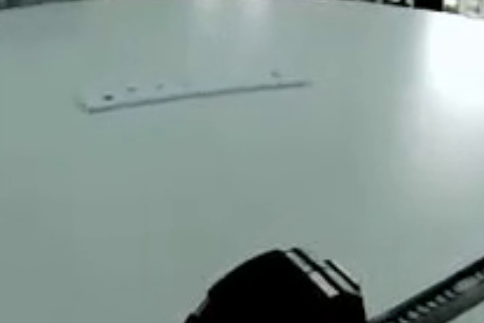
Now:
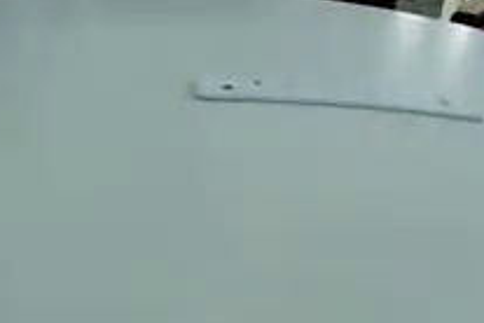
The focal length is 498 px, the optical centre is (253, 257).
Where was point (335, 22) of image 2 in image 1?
[172, 16]
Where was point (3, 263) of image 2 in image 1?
[26, 266]
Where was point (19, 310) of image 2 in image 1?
[60, 292]
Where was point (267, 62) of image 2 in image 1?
[129, 68]
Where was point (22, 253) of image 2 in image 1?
[36, 256]
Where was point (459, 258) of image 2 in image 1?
[327, 190]
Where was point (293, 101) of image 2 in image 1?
[166, 100]
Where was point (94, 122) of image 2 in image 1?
[24, 148]
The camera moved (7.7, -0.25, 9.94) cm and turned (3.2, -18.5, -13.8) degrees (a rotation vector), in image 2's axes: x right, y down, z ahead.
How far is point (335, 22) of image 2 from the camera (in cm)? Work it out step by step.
In image 1: (172, 16)
Lens distortion: too large to triangulate
Estimated depth ≈ 72.2 cm
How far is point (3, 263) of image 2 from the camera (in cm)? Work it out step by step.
In image 1: (26, 266)
Lens distortion: too large to triangulate
Estimated depth ≈ 21.9 cm
